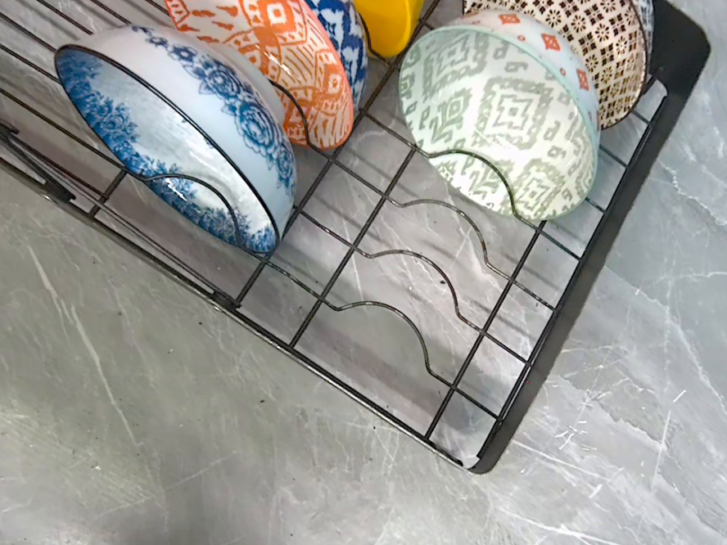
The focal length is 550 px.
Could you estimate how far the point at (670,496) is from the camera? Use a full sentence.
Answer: The z-distance from the camera to the point at (670,496) is 31.4 cm.
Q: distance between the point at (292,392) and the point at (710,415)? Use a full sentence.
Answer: The straight-line distance between the point at (292,392) and the point at (710,415) is 27.2 cm.
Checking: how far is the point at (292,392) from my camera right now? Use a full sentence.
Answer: The point at (292,392) is at a depth of 33.8 cm.
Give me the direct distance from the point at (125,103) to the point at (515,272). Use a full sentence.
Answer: The vector from the point at (125,103) to the point at (515,272) has a length of 22.8 cm.
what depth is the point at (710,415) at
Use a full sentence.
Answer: The point at (710,415) appears at a camera distance of 32.6 cm.
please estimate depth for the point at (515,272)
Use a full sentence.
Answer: The point at (515,272) has a depth from the camera of 33.0 cm.
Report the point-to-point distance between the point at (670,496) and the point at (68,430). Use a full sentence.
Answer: The real-world distance between the point at (670,496) and the point at (68,430) is approximately 36.1 cm.
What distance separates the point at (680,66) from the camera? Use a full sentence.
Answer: Seen from the camera, the point at (680,66) lies at a depth of 33.5 cm.
